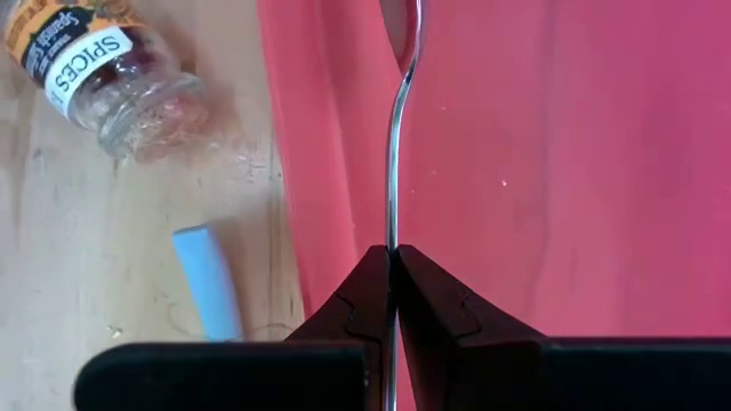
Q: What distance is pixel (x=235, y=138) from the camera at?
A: 15.0 cm
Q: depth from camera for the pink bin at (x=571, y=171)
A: 15.0 cm
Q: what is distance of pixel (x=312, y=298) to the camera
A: 15.4 cm
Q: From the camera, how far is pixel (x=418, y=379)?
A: 8.8 cm
